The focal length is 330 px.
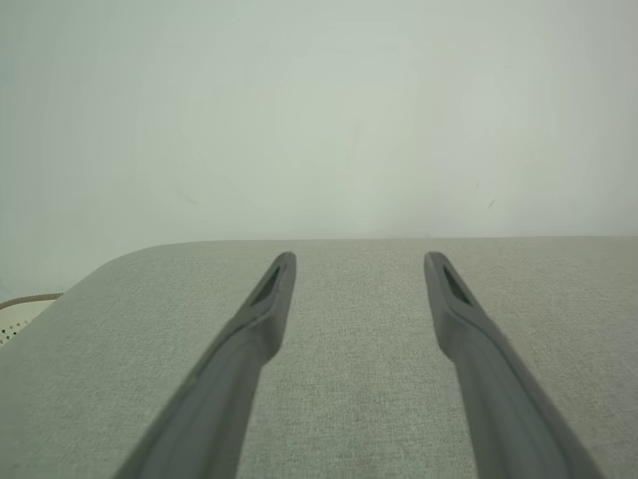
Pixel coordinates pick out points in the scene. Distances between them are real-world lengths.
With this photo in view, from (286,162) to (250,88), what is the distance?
13.1cm

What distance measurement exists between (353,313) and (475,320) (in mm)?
229

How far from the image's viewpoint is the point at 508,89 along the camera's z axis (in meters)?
0.505

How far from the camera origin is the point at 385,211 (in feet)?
1.987

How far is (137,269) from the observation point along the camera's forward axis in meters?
0.425

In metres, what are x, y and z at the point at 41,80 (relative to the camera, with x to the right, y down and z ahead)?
(-0.455, -0.261, 0.555)

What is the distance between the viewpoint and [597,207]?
576mm

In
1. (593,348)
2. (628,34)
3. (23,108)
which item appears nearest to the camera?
(593,348)

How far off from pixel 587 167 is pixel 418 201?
0.324 m

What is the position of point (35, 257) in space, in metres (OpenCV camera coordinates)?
(-0.561, 0.035, 0.689)

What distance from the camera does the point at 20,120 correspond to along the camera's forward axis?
58.3 centimetres

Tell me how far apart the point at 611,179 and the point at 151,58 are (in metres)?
0.841

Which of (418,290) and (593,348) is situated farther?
(418,290)

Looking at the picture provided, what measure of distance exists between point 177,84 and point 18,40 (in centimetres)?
26.0

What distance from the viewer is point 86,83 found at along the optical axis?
55.1 centimetres

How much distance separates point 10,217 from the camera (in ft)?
2.163

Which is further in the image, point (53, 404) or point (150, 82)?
point (150, 82)

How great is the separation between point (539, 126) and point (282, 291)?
623mm

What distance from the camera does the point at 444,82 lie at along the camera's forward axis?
508 millimetres

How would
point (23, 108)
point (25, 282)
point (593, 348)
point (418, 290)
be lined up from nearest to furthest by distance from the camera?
point (593, 348)
point (418, 290)
point (23, 108)
point (25, 282)

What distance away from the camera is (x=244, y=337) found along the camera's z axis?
80 millimetres

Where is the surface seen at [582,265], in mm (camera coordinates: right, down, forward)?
(315, 32, 355)
